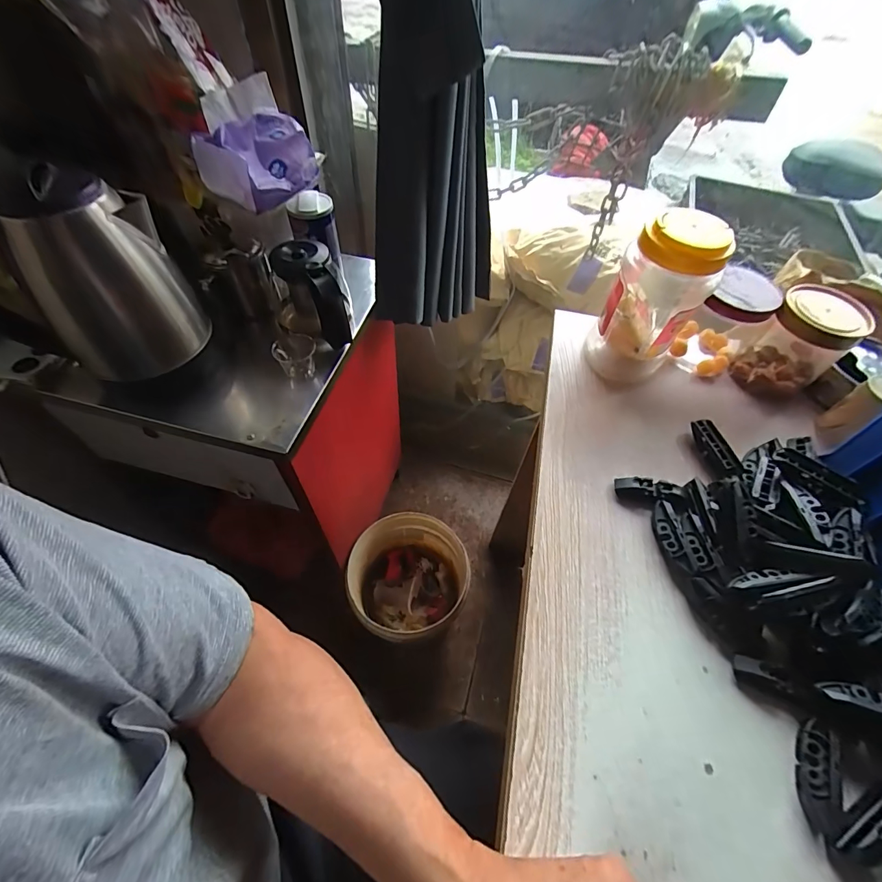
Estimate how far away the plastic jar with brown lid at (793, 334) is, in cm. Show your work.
Opposite edges: (739, 386), (850, 295)
Actual size ≈ 16.4 cm
Apparent size = √((850 - 739)² + (386 - 295)²) = 144 px
Focal length ≈ 410 px
Depth = focal length · actual size / apparent size = 410 · 16.4 / 144 = 46.7 cm
